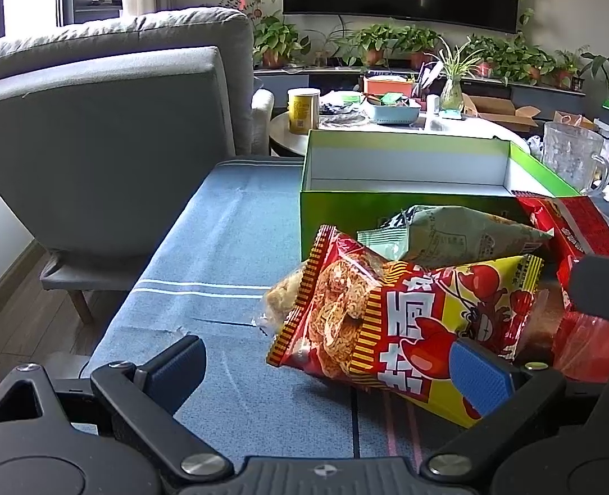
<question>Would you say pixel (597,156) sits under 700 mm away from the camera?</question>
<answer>yes</answer>
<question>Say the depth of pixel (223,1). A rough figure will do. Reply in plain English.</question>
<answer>Pixel (223,1) is at a depth of 2271 mm.</answer>
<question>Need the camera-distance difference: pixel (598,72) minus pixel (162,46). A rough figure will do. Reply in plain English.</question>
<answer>Relative to pixel (162,46), pixel (598,72) is further back by 1760 mm.</answer>
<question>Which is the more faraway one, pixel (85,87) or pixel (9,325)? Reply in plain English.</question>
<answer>Ranking pixel (85,87) and pixel (9,325) by depth, the farther comes out as pixel (9,325).</answer>
